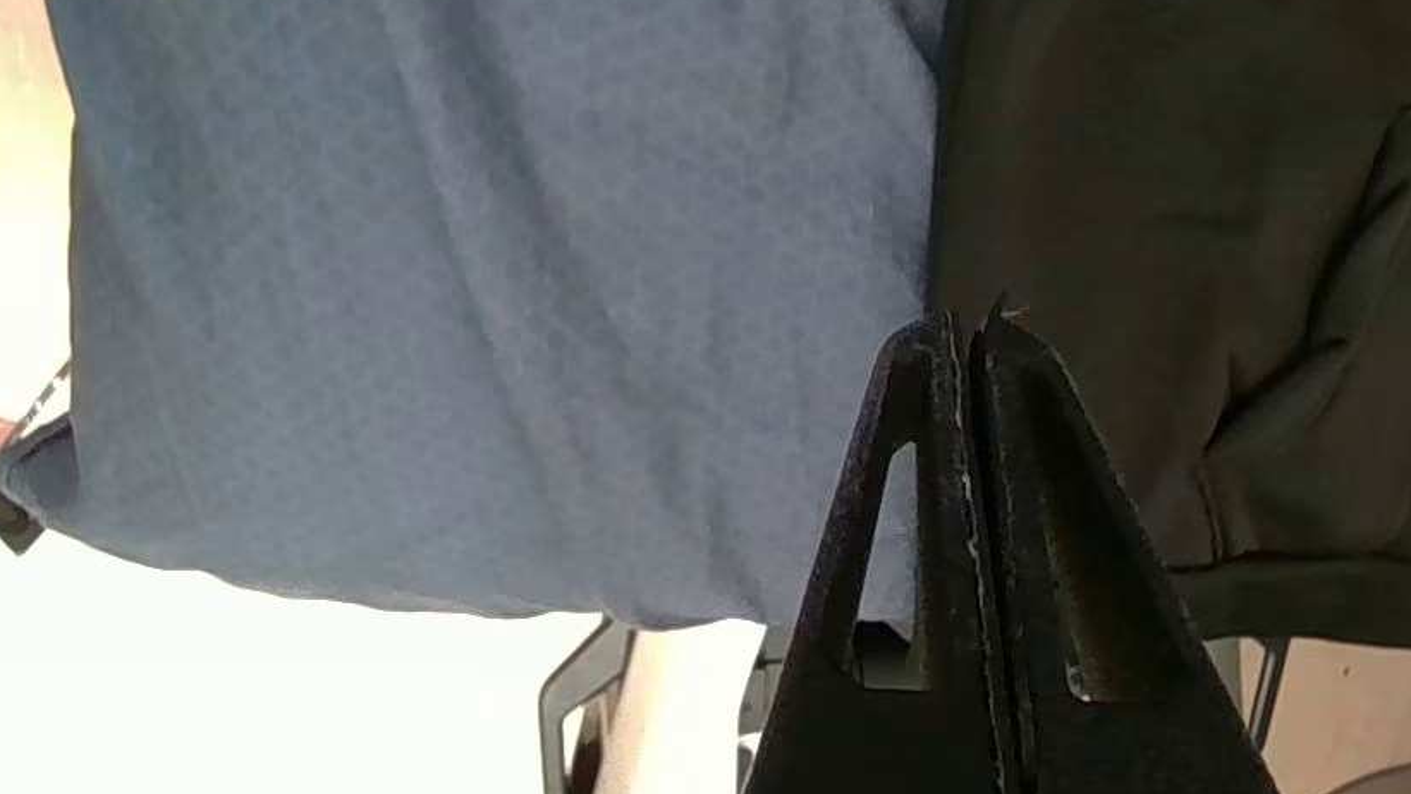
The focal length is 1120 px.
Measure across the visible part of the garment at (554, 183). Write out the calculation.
True size ≈ 23.2 cm
Opposite edges: (72, 171), (929, 194)
Size in pixels = √((929 - 72)² + (194 - 171)²) = 857 px
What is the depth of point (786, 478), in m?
0.34
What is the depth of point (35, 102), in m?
0.79
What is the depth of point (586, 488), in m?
0.32
